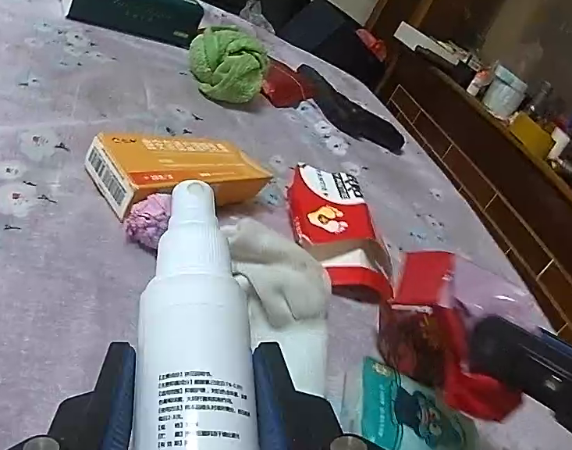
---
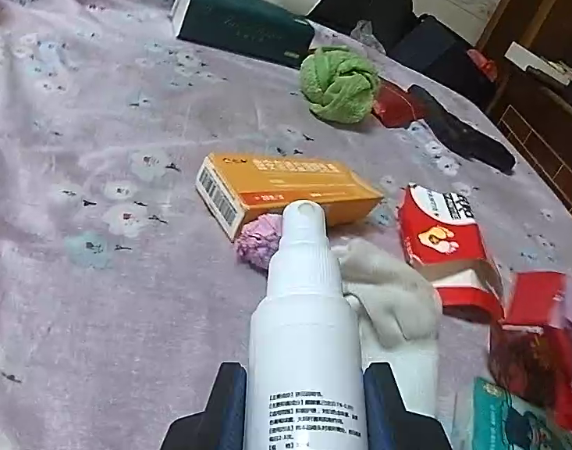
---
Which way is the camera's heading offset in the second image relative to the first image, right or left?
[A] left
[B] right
[A] left
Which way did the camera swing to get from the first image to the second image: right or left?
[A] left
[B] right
[A] left
